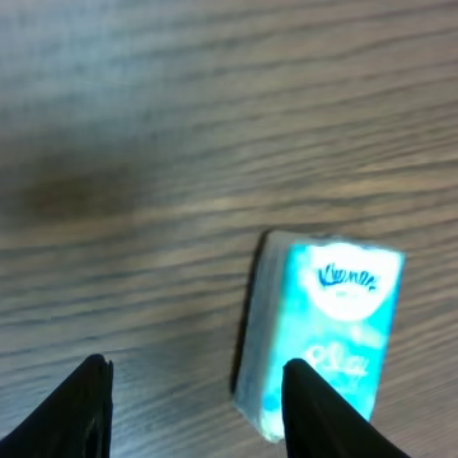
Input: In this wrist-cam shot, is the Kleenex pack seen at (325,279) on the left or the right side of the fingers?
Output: Right.
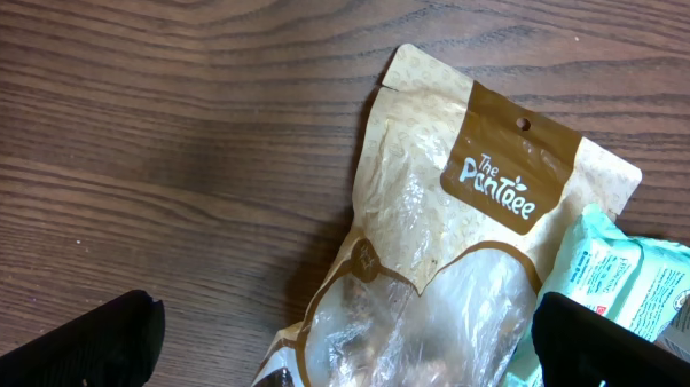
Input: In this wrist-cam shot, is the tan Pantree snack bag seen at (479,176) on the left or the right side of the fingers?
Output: Right.
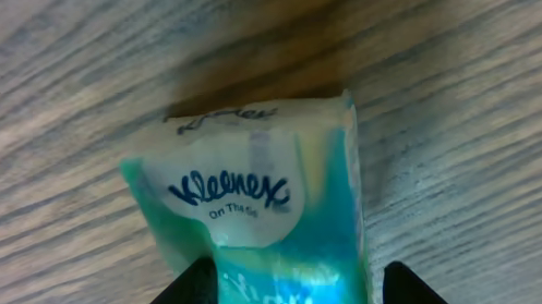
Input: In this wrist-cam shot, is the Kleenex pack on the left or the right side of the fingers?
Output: Left.
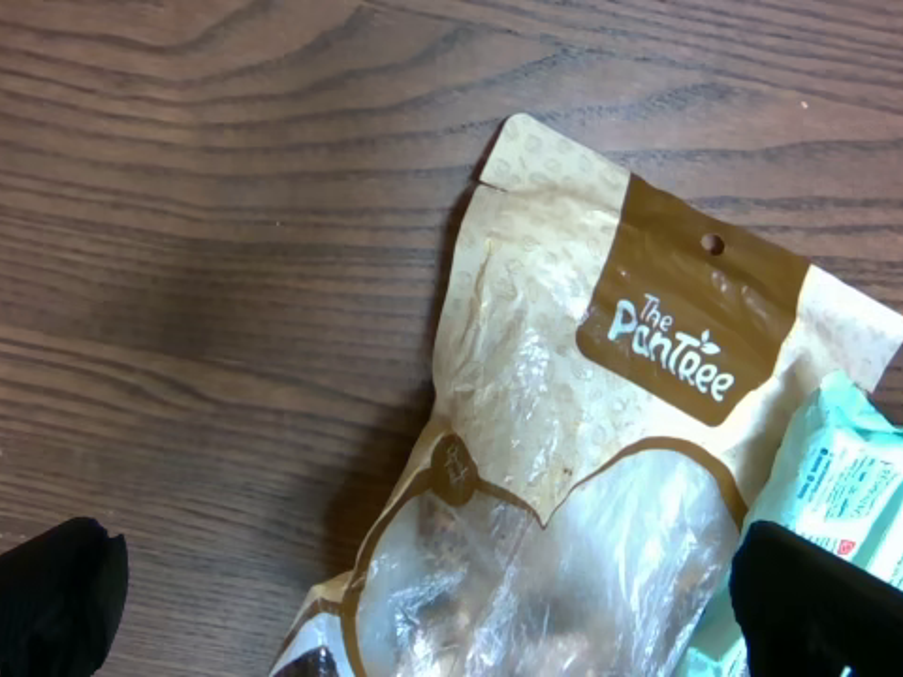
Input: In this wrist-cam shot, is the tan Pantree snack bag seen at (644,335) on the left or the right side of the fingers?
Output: Right.
